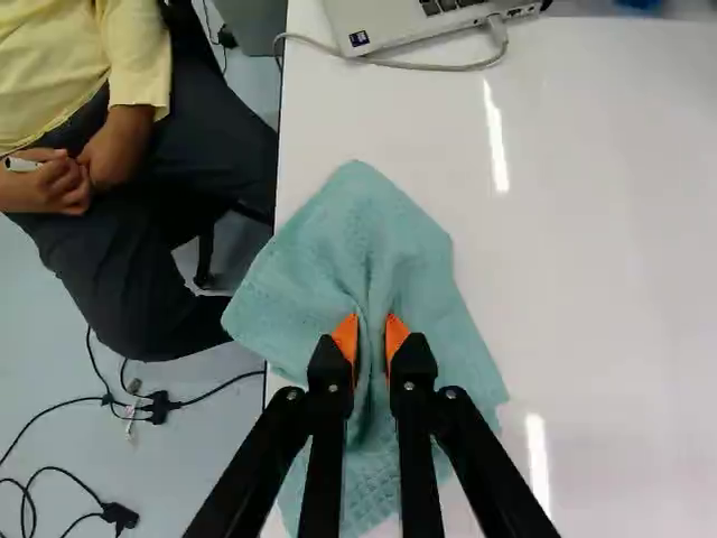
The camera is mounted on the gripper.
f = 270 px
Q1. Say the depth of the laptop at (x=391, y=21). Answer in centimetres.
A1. 27.4

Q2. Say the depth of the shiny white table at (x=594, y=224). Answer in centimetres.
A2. 22.7

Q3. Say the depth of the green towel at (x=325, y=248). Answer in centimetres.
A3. 20.2

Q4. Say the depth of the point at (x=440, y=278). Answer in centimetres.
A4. 20.6

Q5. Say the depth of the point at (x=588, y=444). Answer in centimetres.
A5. 18.7

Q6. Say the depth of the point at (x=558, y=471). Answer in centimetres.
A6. 18.5

